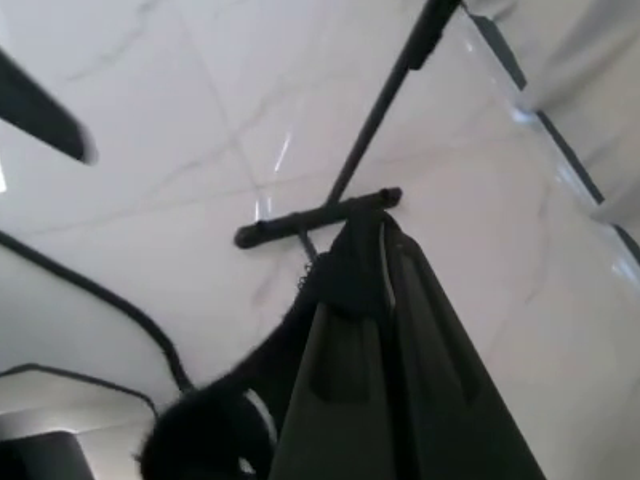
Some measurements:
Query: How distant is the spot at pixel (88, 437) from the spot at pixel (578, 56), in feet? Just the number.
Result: 4.5
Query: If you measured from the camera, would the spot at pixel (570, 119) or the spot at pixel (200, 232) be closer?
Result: spot at pixel (200, 232)
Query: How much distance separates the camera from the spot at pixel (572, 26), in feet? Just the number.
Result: 4.3
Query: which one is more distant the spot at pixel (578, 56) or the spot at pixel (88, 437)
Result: spot at pixel (578, 56)
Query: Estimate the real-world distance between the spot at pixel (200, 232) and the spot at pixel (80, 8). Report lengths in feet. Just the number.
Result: 2.1
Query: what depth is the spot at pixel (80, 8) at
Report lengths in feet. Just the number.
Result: 4.1
